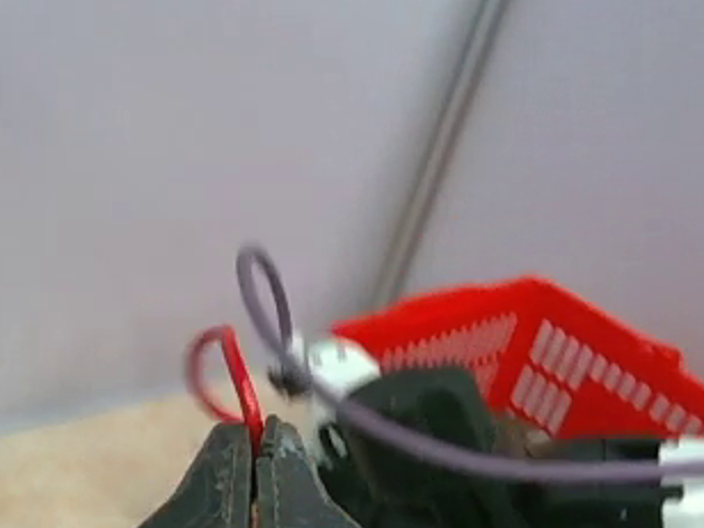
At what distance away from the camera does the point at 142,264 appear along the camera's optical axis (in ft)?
2.812

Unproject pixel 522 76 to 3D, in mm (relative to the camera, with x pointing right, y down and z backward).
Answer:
(180, -200, -1002)

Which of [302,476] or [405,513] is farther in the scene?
[405,513]

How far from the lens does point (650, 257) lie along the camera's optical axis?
92.5 cm

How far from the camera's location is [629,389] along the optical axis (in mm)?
838

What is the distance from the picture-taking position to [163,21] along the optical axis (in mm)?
746

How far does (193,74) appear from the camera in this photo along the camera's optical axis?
2.602 ft

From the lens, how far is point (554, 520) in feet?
1.410

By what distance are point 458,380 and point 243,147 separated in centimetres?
48.7

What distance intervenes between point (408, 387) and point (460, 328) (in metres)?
0.373

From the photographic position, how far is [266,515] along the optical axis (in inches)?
3.93

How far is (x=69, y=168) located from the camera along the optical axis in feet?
2.452

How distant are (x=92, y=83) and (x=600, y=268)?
548 millimetres

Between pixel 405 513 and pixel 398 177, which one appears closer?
pixel 405 513

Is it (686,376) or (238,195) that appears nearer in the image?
(686,376)

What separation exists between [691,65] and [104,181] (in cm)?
55.2

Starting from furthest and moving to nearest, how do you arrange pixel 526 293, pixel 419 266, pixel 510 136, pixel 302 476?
pixel 419 266
pixel 510 136
pixel 526 293
pixel 302 476

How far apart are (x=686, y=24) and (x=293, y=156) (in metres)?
0.388

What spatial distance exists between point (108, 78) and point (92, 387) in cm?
32.5

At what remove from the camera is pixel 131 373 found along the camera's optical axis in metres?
0.919

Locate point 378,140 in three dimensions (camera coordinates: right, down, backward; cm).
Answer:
(2.6, -13.6, -101.6)

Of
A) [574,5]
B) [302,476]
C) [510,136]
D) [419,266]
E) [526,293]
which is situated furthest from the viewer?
[419,266]

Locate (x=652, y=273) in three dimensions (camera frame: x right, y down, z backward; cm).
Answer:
(29.6, 1.1, -92.5)
